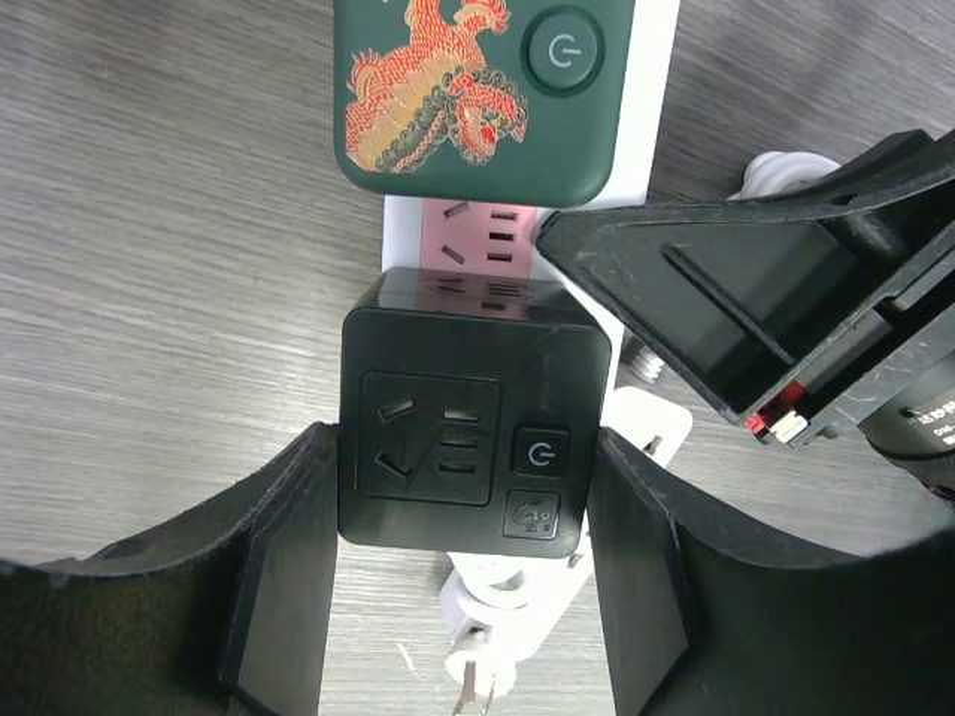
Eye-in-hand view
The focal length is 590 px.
What distance is the black cube plug at 475,373 from the camera at? Roughly is fine. Use a full sentence. Answer: The camera's distance to the black cube plug at 475,373 comes out to 124 mm.
